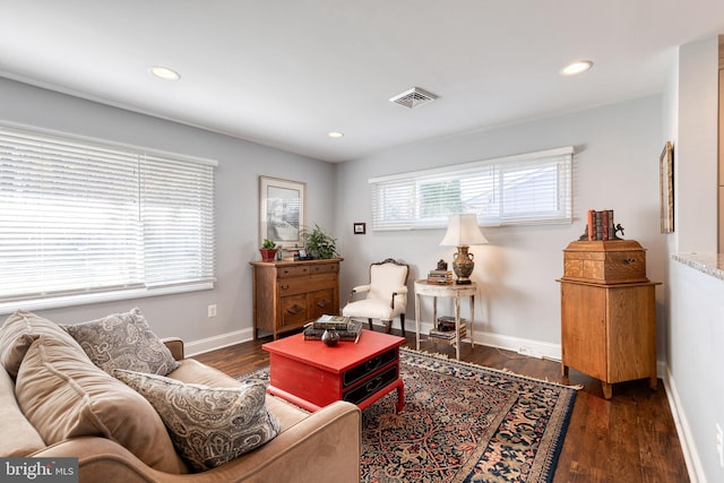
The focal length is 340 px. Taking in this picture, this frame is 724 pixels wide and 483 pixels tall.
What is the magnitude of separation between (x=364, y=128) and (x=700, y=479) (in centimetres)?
339

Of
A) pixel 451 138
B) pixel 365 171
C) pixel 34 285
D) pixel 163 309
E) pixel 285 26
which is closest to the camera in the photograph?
pixel 285 26

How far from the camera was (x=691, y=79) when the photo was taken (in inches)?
80.1

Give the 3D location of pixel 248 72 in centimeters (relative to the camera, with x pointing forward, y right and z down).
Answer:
(238, -80, -119)

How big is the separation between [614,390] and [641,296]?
72cm

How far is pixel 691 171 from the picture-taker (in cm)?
203

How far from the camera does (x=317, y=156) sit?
4.70 meters

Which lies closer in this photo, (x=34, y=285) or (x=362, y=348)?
(x=362, y=348)

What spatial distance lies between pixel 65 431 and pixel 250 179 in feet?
11.6

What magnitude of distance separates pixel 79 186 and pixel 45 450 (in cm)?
286

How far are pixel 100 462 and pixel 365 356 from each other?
151cm

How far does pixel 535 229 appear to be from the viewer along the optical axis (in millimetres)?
3324

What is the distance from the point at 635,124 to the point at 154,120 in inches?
169

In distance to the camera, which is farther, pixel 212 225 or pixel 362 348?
pixel 212 225

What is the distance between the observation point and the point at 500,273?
3.54 metres

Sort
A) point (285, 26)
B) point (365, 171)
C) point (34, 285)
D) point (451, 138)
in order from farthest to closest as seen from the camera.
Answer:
point (365, 171) > point (451, 138) > point (34, 285) > point (285, 26)

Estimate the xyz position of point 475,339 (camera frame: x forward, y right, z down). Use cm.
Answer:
(370, 125, 108)

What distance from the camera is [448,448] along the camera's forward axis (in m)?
1.87

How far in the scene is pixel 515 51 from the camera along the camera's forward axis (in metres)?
2.13

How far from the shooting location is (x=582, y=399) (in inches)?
93.4

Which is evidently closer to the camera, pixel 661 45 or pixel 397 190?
pixel 661 45

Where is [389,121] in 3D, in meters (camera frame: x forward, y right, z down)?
(3.39, 0.28, -1.20)

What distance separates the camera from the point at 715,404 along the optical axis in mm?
1264
